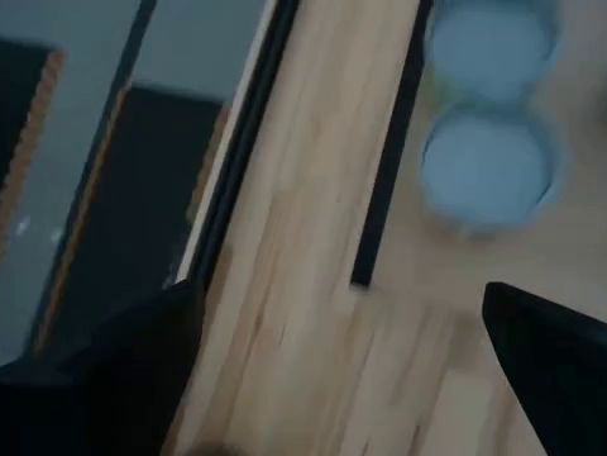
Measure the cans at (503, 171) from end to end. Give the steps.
Actual size: about 6.0 cm
Edge pixels: (422, 150), (551, 184)
Apparent size = sqrt((551 - 422)^2 + (184 - 150)^2) = 133 px
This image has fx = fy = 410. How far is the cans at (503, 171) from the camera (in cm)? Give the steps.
Depth = focal length * actual size / apparent size = 410 * 6.0 / 133 = 18.5 cm
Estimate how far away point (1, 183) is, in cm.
163.6
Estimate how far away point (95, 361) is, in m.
0.06
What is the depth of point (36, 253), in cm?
156.9
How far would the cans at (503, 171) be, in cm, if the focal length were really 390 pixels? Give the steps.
Depth = focal length * actual size / apparent size = 390 * 6.0 / 133 = 17.6 cm
